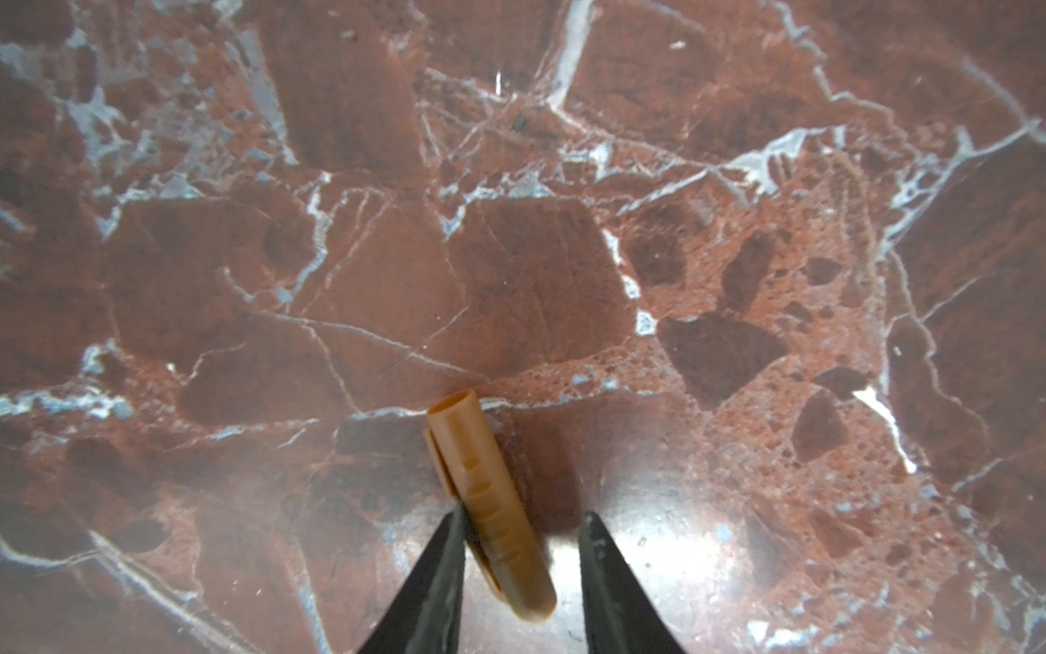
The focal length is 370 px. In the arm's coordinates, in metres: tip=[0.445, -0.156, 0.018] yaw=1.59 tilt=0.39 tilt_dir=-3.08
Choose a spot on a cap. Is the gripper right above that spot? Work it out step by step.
Cap: at (488, 504)
Where the gripper would land: (518, 537)
Gap right in the picture: about -0.007 m
Gap up in the picture: about 0.010 m
Picture right, in the arm's axes = (cos(yaw), sin(yaw)) = (cos(1.59), sin(1.59)) = (-0.019, 1.000)
Picture up, in the arm's axes = (-sin(yaw), cos(yaw)) = (-1.000, -0.019)
Move = gap right * picture right + gap up * picture up = -0.007 * (-0.019, 1.000) + 0.010 * (-1.000, -0.019) = (-0.010, -0.007) m
Goal = tip + move = (0.445, -0.156) + (-0.010, -0.007) = (0.435, -0.163) m
Distance to move = sqrt((-0.010)^2 + (-0.007)^2) = 0.012 m
Lined up (within 0.02 m)? 0.012 < 0.02, so yes
